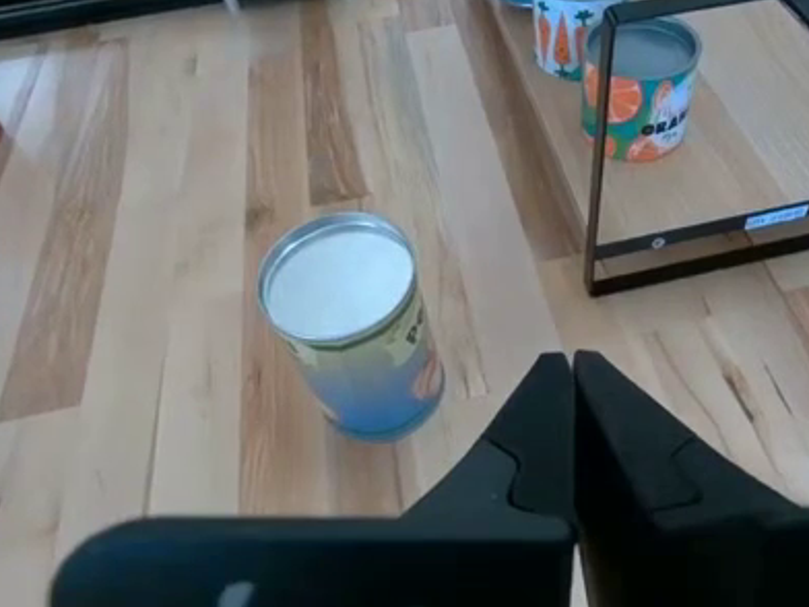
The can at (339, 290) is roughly 2 in across.
